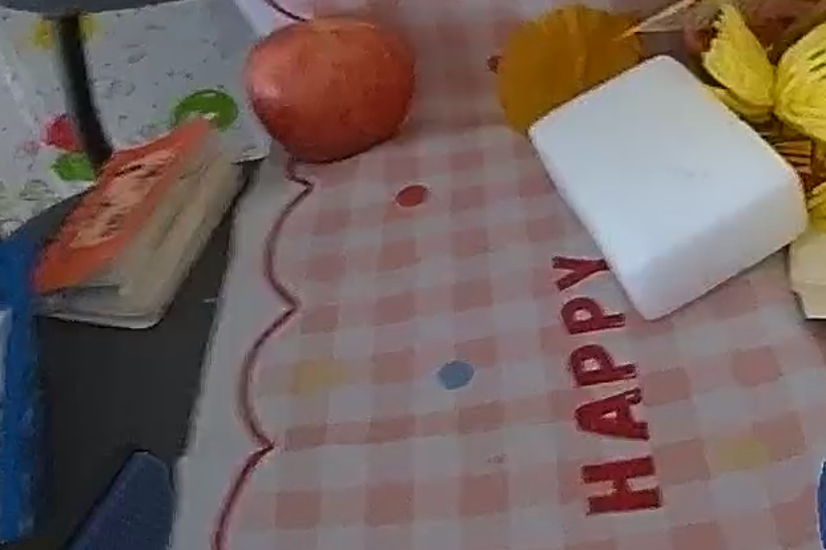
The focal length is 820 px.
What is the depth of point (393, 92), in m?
0.393
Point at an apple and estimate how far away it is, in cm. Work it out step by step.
Position in the image: (331, 87)
Opposite edges: (252, 106), (416, 71)
Size in the image = √((416 − 252)² + (106 − 71)²) = 168 px
True size ≈ 8.2 cm
Distance = focal length × true size / size in the image = 820 × 8.2 / 168 = 40.0 cm
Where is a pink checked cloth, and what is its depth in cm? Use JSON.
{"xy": [487, 517], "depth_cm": 24.0}
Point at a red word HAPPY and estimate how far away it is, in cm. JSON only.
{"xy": [605, 368], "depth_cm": 27.2}
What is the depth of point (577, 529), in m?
0.231
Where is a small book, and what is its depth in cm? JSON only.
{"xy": [140, 217], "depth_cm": 33.2}
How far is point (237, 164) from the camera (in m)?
0.395
